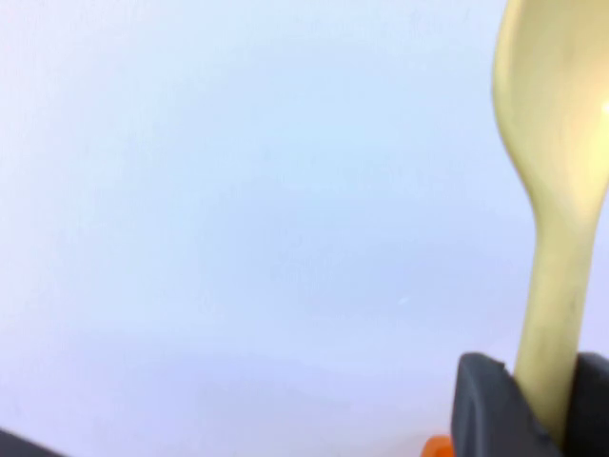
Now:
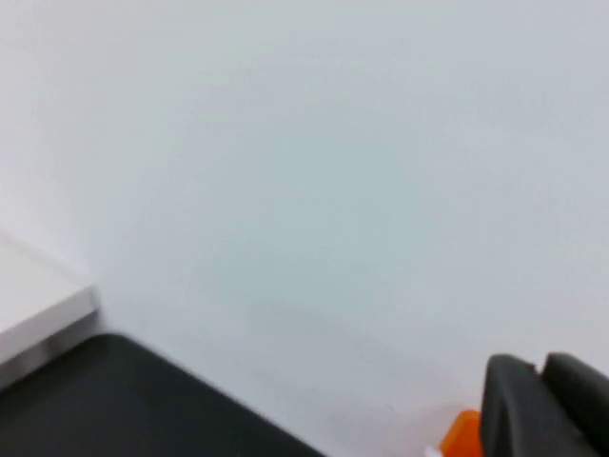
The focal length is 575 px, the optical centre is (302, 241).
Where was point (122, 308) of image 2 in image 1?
out of view
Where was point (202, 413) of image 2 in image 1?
out of view
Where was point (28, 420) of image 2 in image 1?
out of view
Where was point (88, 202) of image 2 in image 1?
out of view
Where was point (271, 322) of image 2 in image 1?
[162, 376]
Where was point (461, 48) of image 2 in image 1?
out of view
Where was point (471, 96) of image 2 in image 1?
out of view
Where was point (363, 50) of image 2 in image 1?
out of view
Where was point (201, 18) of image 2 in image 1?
out of view
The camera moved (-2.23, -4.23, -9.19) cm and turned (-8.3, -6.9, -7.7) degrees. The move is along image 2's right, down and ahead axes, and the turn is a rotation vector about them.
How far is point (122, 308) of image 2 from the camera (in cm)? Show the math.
In image 1: out of view, so can't triangulate
Estimated depth: about 57.4 cm
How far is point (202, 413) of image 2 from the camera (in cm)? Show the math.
In image 1: out of view, so can't triangulate
Estimated depth: about 52.6 cm
